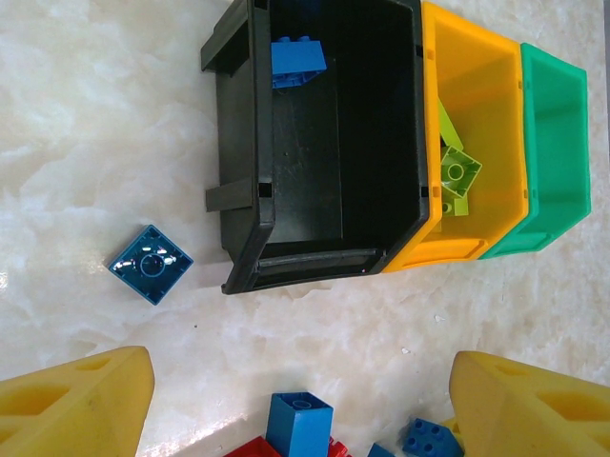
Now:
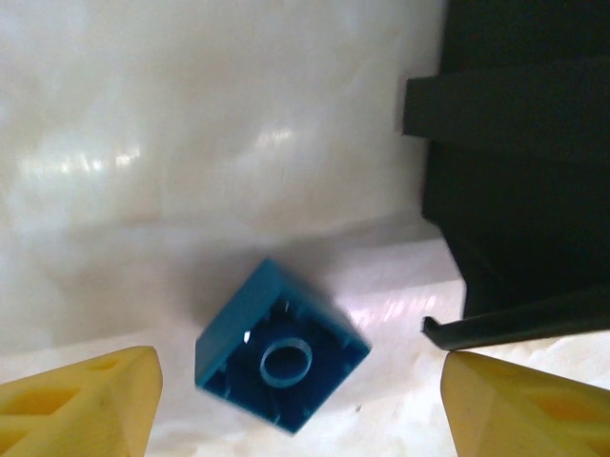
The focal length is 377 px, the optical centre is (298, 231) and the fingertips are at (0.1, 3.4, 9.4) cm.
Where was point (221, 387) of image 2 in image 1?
[120, 273]
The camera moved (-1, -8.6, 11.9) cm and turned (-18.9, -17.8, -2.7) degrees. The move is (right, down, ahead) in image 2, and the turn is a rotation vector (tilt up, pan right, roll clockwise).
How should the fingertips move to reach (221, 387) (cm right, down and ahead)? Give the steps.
Match in image 1: (120, 273)
Lens distortion: small
Without the rotation = (120, 273) rotated by (18.9, 17.8, 2.7) degrees = (248, 143)
Shift in y = 143 − 387 = -244 px
Pixels from centre = 143 − 231 = -88 px
Depth = (focal length × move down − pixels from centre × move ahead) ÷ shift = (377 × (-8.6) − (-88) × 11.9) ÷ (-244) = (-3242.2 − (-1047.2)) ÷ (-244) = -2195 ÷ (-244) = 9.0 cm
Right of the camera = (x − centre x) × depth ÷ focal length = (221 − 298) × 9.0 ÷ 377 = -1.8 cm
Down from the camera = (y − centre y) × depth ÷ focal length = (387 − 231) × 9.0 ÷ 377 = 3.7 cm
Offset = (right, down, depth) − fingertips = (-1.8, 3.7, 9.0) − (0.1, 3.4, 9.4) = (-1.9, 0.3, -0.4) cm
Would closing now pinch that exact spot? yes
